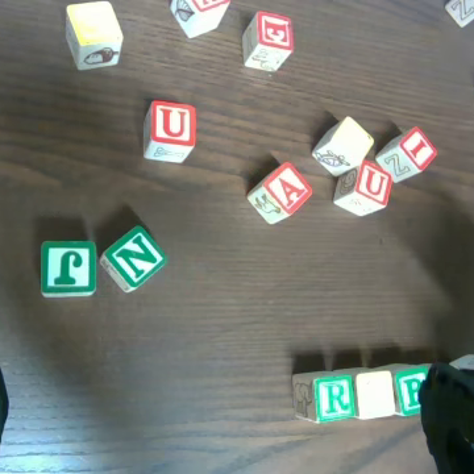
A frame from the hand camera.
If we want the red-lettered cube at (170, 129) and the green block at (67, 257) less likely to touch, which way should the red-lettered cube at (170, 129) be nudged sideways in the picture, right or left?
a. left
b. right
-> b
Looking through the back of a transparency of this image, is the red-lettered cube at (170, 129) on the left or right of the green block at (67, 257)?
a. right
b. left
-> b
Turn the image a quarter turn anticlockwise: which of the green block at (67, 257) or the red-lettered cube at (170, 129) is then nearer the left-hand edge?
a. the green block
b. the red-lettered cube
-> b
